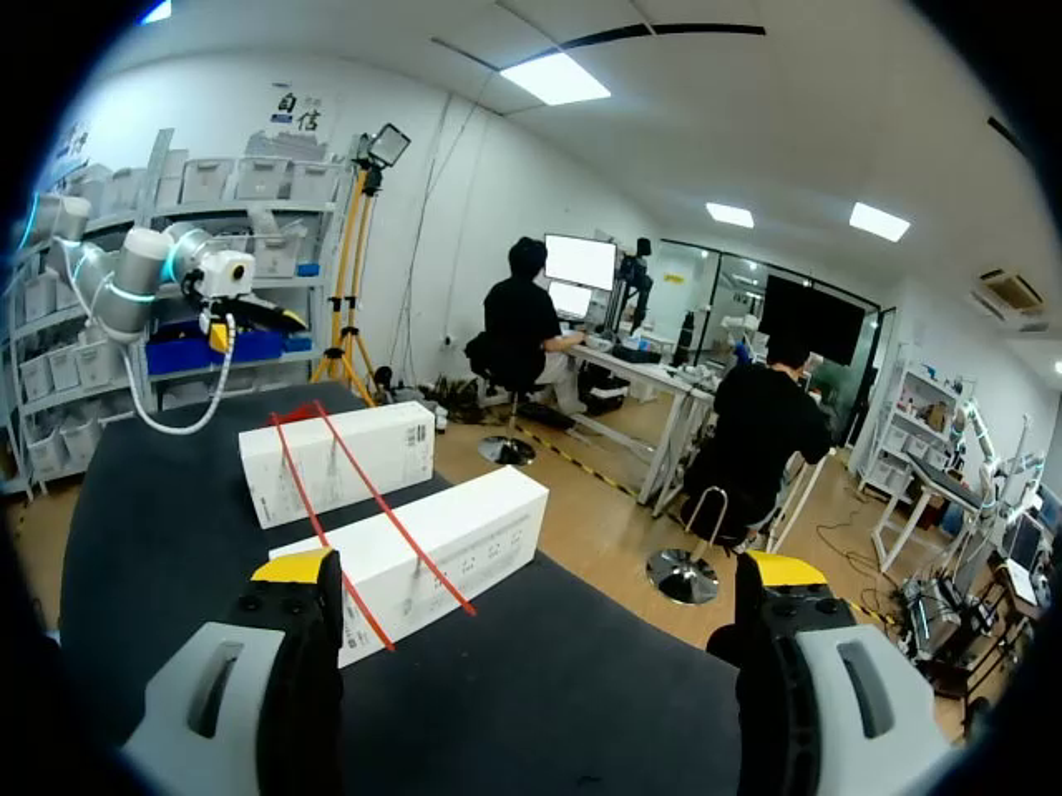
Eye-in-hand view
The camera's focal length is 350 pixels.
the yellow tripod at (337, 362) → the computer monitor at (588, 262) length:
1.806 metres.
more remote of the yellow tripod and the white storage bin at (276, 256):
The yellow tripod.
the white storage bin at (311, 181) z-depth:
1.296 metres.
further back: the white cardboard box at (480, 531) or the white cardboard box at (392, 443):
The white cardboard box at (392, 443).
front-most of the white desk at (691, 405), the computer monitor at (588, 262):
The white desk.
